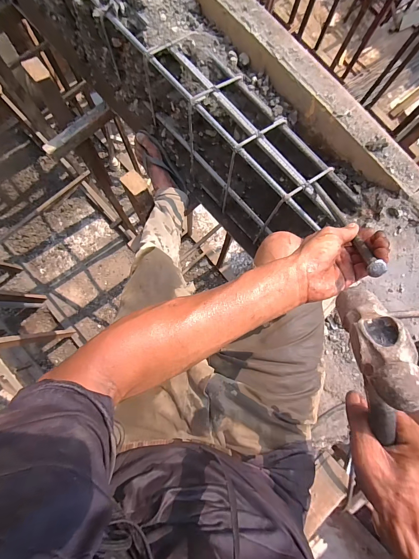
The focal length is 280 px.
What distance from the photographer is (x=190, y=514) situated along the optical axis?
276mm

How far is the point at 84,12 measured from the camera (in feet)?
2.216

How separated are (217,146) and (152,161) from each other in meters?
0.225

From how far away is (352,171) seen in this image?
0.638m

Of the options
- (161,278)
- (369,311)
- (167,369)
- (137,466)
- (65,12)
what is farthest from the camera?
(65,12)

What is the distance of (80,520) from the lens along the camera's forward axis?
0.541 ft

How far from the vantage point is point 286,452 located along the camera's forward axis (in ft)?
1.240

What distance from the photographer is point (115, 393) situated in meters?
0.269

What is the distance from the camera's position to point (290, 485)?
36.8cm

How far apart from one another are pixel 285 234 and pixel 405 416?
311 millimetres

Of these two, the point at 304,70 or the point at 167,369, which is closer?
the point at 167,369

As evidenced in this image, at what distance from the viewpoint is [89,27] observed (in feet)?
2.351

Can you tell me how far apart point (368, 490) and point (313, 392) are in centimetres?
15.8

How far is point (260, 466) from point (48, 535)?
27.6 cm

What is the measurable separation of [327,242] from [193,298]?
0.533 ft

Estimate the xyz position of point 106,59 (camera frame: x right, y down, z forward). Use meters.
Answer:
(-0.290, -0.618, 0.788)

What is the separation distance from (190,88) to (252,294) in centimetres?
63.3

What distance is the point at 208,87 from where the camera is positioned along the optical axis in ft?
2.068

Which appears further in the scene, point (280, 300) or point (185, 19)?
point (185, 19)

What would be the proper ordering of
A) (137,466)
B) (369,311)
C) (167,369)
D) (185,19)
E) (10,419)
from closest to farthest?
(10,419) → (369,311) → (167,369) → (137,466) → (185,19)

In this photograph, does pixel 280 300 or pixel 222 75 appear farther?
pixel 222 75

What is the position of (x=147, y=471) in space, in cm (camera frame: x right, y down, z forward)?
(-7.2, 22.2, 32.4)

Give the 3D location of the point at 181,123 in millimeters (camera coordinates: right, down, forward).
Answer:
(-77, -436, 783)
